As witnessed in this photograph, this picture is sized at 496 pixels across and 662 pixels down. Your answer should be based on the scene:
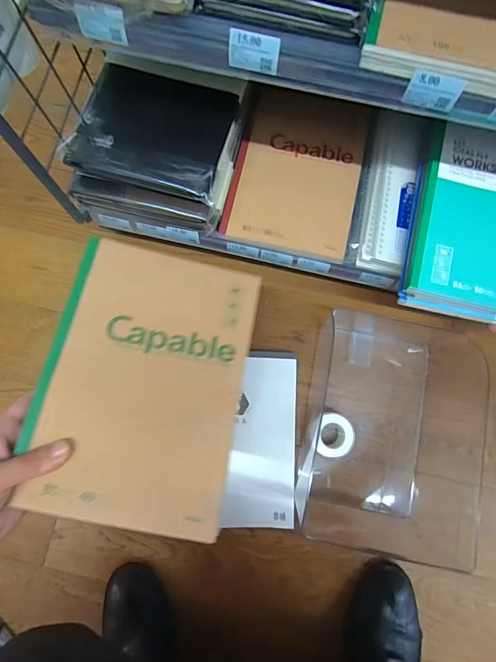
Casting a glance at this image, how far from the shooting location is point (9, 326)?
0.61m

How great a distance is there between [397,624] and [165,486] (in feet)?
1.41

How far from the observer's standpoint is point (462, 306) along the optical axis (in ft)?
1.47

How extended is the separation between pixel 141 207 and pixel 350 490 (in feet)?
1.67

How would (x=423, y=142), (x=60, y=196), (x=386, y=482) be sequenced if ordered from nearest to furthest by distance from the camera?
(x=60, y=196)
(x=423, y=142)
(x=386, y=482)

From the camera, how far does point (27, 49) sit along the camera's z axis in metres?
0.38

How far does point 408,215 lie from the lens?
49.0 centimetres

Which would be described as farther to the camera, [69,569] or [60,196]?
[69,569]

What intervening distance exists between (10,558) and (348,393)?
0.57 meters

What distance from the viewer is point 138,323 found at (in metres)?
0.35

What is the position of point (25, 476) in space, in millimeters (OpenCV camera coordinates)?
(-175, 114, 287)

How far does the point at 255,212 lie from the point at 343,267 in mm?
146

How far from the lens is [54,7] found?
343 mm

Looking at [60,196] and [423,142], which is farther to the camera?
[423,142]

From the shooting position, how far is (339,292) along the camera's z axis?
0.61 meters

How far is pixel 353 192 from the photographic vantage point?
52.2cm

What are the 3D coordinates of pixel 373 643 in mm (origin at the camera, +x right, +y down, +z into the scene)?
(167, 417, 488)

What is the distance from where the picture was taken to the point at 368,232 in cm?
49.9

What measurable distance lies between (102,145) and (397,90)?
34.4cm

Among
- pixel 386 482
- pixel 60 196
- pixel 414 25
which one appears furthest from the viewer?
pixel 386 482

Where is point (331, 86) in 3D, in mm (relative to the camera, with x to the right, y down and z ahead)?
(80, -234, 351)

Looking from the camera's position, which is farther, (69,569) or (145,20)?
(69,569)

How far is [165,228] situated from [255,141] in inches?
7.37
